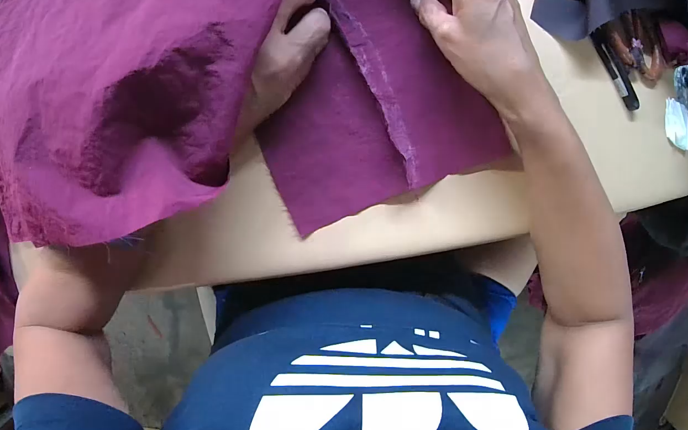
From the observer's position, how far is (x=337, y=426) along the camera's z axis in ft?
0.501

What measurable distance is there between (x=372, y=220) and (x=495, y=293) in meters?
0.240

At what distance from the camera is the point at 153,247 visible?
0.217 meters

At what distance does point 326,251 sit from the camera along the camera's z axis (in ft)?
0.747

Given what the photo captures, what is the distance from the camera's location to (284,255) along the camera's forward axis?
0.744 feet

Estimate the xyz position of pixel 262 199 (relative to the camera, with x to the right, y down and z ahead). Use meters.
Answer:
(-0.054, -0.011, 0.222)

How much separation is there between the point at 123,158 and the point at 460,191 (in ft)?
0.688

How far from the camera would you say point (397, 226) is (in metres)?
0.227

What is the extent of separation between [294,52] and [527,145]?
14.4 cm

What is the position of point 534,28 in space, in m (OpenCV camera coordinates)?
(0.158, -0.151, 0.212)

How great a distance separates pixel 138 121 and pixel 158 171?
2.8 cm

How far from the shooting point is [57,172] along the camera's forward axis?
0.418 feet

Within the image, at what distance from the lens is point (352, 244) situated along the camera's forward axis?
0.746 ft

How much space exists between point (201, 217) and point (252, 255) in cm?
4.4

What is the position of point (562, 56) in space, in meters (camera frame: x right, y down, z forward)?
(0.185, -0.132, 0.216)

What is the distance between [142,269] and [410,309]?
0.202 m

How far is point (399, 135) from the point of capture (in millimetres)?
217

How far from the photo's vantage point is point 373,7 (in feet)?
0.669
